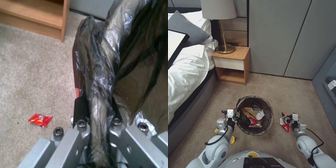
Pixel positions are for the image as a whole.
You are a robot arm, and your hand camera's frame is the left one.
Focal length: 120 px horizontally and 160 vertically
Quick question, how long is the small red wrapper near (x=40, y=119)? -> roughly 70 millimeters
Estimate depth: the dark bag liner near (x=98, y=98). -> roughly 110 millimeters
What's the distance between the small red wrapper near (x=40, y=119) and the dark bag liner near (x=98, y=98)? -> roughly 372 millimeters
